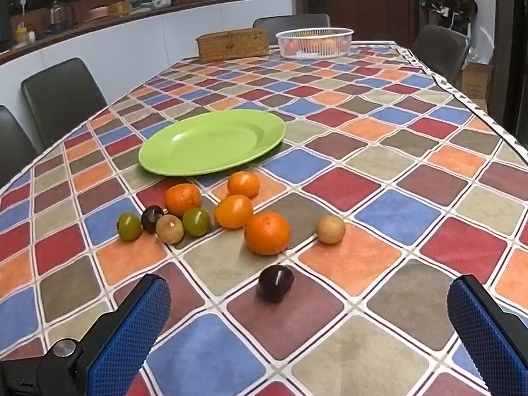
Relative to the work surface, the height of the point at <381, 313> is 0 inches.
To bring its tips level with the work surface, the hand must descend 4 inches.
